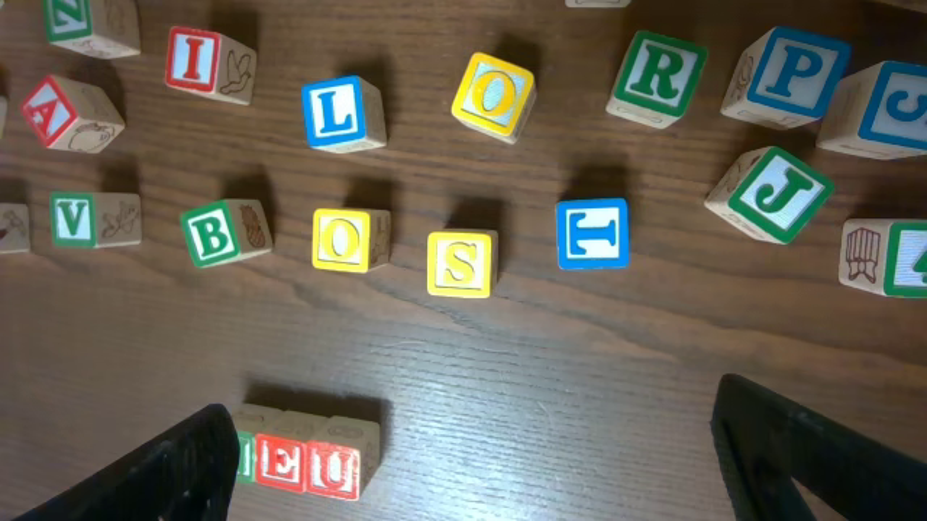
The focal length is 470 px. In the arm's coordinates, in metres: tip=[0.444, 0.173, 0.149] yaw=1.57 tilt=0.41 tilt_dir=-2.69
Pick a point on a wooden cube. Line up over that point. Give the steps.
Wooden cube: at (68, 110)
Going straight down, the gripper lands at: (516, 308)
Error right in the image ≈ -0.241 m
Error up in the image ≈ 0.104 m
Image right, in the arm's axes = (cos(yaw), sin(yaw)) = (cos(1.57), sin(1.57)) = (0.001, 1.000)
Image up, in the arm's axes = (-sin(yaw), cos(yaw)) = (-1.000, 0.001)
Move = error right × image right + error up × image up = -0.241 × (0.001, 1.000) + 0.104 × (-1.000, 0.001) = (-0.104, -0.241) m
Target = tip + move = (0.444, 0.173) + (-0.104, -0.241) = (0.340, -0.068) m
Length of the move = √((-0.104)² + (-0.241)²) = 0.262 m
Lined up before the move (within 0.02 m)? 0.262 ≥ 0.02, so no
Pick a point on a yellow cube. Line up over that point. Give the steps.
Yellow cube: at (461, 248)
Going straight down, the gripper lands at: (516, 308)
Error right in the image ≈ -0.024 m
Error up in the image ≈ 0.032 m
Image right, in the arm's axes = (cos(yaw), sin(yaw)) = (cos(1.57), sin(1.57)) = (0.001, 1.000)
Image up, in the arm's axes = (-sin(yaw), cos(yaw)) = (-1.000, 0.001)
Move = error right × image right + error up × image up = -0.024 × (0.001, 1.000) + 0.032 × (-1.000, 0.001) = (-0.032, -0.024) m
Target = tip + move = (0.444, 0.173) + (-0.032, -0.024) = (0.412, 0.149) m
Length of the move = √((-0.032)² + (-0.024)²) = 0.040 m
Lined up before the move (within 0.02 m)? 0.040 ≥ 0.02, so no
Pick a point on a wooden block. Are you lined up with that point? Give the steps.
Wooden block: at (771, 194)
Going straight down, the gripper lands at: (516, 308)
Error right in the image ≈ 0.106 m
Error up in the image ≈ 0.056 m
Image right, in the arm's axes = (cos(yaw), sin(yaw)) = (cos(1.57), sin(1.57)) = (0.001, 1.000)
Image up, in the arm's axes = (-sin(yaw), cos(yaw)) = (-1.000, 0.001)
Move = error right × image right + error up × image up = 0.106 × (0.001, 1.000) + 0.056 × (-1.000, 0.001) = (-0.056, 0.106) m
Target = tip + move = (0.444, 0.173) + (-0.056, 0.106) = (0.388, 0.279) m
Length of the move = √((-0.056)² + 0.106²) = 0.120 m
Lined up (within 0.02 m)? 0.120 ≥ 0.02, so no
